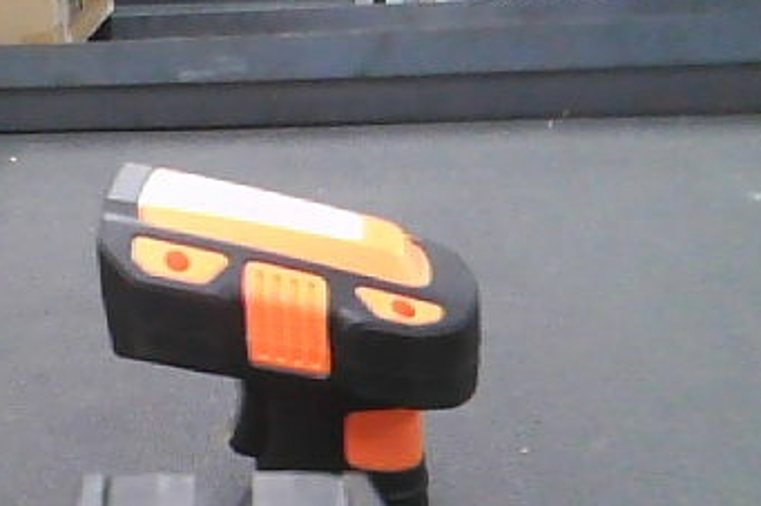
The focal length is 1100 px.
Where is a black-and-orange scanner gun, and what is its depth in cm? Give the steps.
Pixel: (344, 319)
Endpoints: (98, 233), (451, 407)
Span in pixels = sqrt((451 - 98)^2 + (407 - 233)^2) = 394 px
Actual span: about 9.9 cm
Depth = focal length * actual span / span in pixels = 1100 * 9.9 / 394 = 27.6 cm
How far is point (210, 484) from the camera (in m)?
0.47
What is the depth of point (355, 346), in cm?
26.8
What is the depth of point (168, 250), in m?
0.27
